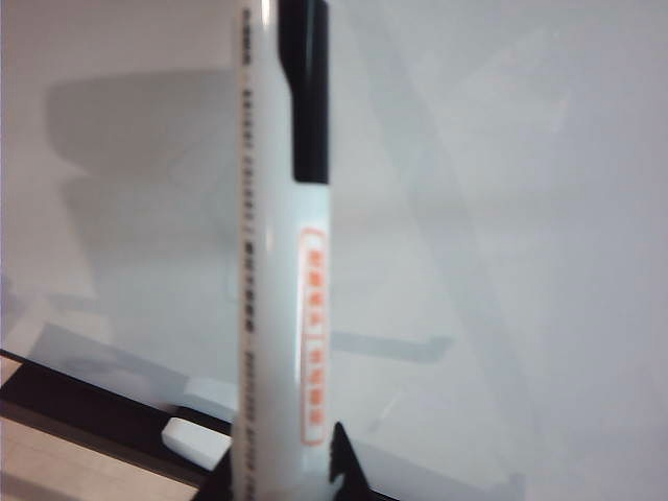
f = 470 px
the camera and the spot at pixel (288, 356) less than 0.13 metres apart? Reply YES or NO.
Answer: YES
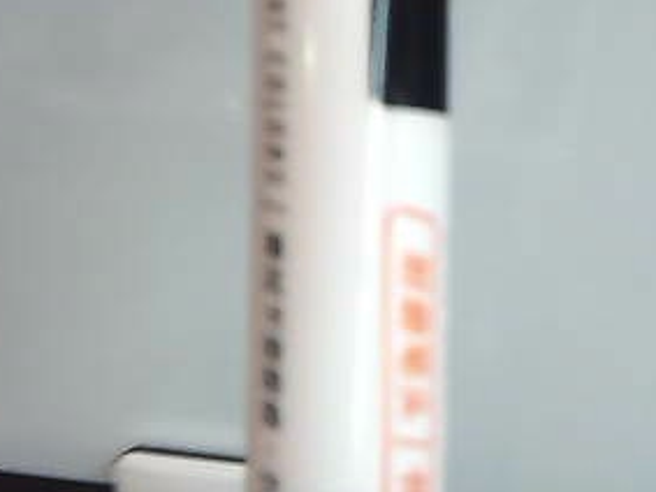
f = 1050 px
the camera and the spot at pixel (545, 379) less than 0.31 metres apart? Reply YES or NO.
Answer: NO
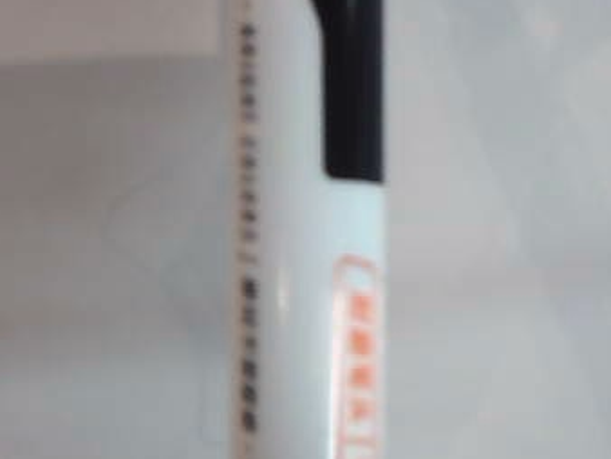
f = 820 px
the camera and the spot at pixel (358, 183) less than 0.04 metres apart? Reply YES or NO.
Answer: NO
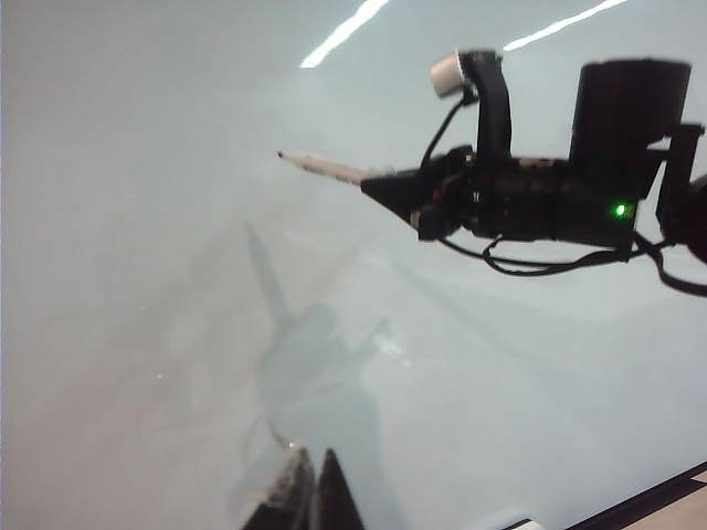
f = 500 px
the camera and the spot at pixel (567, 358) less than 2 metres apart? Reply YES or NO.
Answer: YES
